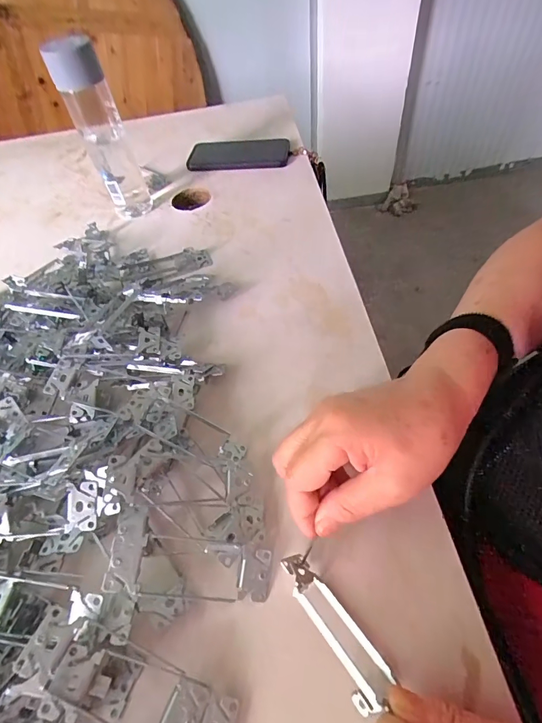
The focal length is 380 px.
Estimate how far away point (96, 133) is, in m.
0.467
